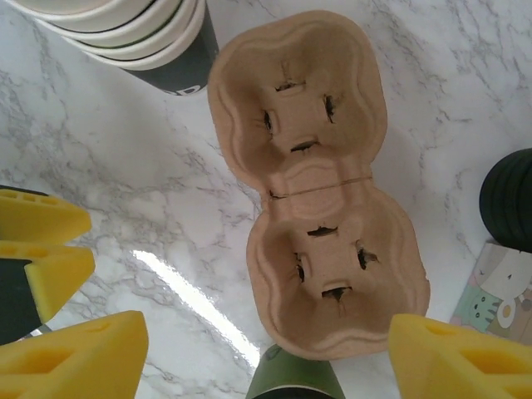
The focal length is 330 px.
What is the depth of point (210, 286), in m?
0.30
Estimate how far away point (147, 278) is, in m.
0.30
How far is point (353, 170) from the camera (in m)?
0.20
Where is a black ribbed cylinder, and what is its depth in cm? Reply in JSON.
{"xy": [509, 199], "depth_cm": 23.9}
